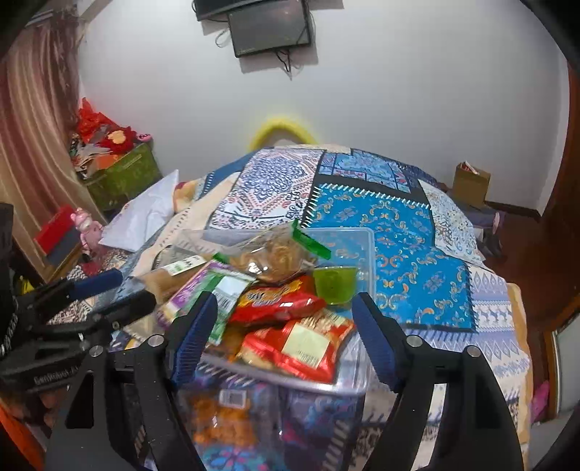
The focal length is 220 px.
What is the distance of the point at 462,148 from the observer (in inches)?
36.62

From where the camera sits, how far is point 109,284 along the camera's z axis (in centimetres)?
15.8

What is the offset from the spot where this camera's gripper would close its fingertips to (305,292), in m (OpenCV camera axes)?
(0.018, 0.010, 0.065)

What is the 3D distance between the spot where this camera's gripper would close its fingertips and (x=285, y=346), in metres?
0.071

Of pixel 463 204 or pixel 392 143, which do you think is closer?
pixel 463 204

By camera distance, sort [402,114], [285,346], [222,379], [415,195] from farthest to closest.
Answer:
1. [402,114]
2. [415,195]
3. [222,379]
4. [285,346]

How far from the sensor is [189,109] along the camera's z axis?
3.772 feet

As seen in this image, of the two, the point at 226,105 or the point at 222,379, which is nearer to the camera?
the point at 222,379

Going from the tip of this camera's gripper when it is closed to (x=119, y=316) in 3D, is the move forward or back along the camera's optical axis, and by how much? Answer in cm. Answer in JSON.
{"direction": "back", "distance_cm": 2.3}

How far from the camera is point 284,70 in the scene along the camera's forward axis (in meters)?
0.922

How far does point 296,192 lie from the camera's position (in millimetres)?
396

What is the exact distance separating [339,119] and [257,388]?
122.5cm

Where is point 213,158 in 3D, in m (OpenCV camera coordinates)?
(-0.471, -0.549, 1.385)

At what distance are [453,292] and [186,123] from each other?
1553 mm

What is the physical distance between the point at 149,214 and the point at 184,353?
0.842 metres

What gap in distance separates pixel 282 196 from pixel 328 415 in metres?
0.344

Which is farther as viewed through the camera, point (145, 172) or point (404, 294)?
point (145, 172)

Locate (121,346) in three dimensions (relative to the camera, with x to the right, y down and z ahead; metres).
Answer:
(-0.248, 0.163, 0.247)

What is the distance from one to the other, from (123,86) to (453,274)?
2003 mm

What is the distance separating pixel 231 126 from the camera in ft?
3.952

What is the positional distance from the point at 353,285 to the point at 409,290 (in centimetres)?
7.9

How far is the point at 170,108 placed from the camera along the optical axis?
1155 millimetres

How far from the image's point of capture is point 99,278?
0.489ft

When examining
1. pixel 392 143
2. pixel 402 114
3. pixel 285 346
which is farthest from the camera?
pixel 392 143

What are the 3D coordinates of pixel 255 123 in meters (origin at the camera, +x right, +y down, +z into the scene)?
(-0.163, -0.677, 1.173)

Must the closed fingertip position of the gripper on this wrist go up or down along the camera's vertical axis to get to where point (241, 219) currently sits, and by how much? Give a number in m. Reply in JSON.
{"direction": "up", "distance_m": 0.073}

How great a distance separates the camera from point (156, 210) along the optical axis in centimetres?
75.6
